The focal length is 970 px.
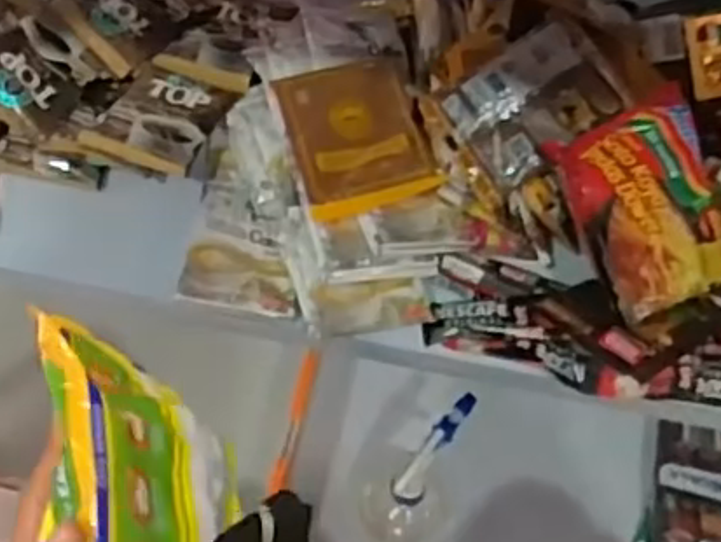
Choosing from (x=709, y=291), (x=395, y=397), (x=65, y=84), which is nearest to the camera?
(x=709, y=291)

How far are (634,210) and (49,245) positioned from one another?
43.2cm

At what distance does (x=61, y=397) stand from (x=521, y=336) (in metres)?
0.419

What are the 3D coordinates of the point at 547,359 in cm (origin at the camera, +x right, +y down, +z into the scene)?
(12.7, 5.8, 68.1)

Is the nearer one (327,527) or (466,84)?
(466,84)

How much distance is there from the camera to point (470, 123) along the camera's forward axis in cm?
66.2

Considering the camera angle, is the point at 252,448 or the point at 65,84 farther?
the point at 252,448

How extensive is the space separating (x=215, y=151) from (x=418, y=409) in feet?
1.491

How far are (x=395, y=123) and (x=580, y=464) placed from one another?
0.513 metres

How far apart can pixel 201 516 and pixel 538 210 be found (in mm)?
399

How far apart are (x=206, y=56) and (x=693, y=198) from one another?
383 millimetres

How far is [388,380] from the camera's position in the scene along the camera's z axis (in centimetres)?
109.7

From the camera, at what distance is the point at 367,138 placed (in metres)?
0.685

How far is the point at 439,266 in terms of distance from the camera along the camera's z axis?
0.703 meters

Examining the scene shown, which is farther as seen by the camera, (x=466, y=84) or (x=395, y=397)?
(x=395, y=397)

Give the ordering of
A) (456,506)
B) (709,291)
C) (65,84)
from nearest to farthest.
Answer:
(709,291) < (65,84) < (456,506)

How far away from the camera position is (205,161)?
0.764m

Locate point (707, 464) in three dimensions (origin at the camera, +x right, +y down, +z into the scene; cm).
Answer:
(35.1, 19.2, 103.5)

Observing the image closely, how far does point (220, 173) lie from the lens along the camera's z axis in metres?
0.751

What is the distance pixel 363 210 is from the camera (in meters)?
0.659

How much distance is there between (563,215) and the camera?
0.673 m

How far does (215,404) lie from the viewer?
107.1 cm

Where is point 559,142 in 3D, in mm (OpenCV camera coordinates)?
(131, -86, 645)
